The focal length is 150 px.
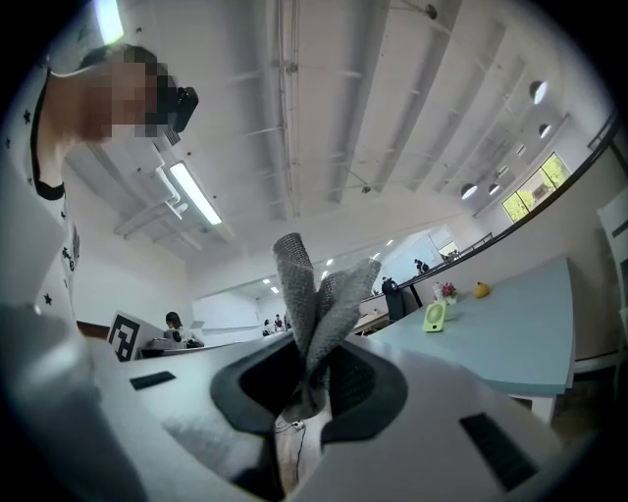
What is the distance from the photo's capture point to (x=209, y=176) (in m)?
1.86

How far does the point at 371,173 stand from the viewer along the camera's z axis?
326.3cm

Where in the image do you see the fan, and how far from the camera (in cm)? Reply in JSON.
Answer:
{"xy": [432, 317], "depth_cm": 60.9}

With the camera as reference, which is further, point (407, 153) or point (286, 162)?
point (407, 153)

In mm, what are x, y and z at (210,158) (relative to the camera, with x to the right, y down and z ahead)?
(-1495, -1411, 1636)

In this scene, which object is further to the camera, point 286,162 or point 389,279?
point 286,162

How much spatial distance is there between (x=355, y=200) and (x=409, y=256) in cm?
365.5

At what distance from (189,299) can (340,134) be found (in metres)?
4.42

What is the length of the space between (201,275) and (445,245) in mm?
7371

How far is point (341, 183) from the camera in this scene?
3134 mm

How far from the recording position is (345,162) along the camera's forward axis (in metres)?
2.67

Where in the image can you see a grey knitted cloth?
(299,293)

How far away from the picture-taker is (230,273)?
9.546 ft

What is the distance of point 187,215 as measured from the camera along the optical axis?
2.06 m

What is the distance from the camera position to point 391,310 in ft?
5.23

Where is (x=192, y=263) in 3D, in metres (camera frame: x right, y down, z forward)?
(-2.830, 0.171, 2.871)

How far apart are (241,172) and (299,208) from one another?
147.5 cm

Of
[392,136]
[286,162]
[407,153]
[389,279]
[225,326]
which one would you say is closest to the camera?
[389,279]

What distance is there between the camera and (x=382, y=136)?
239.2cm
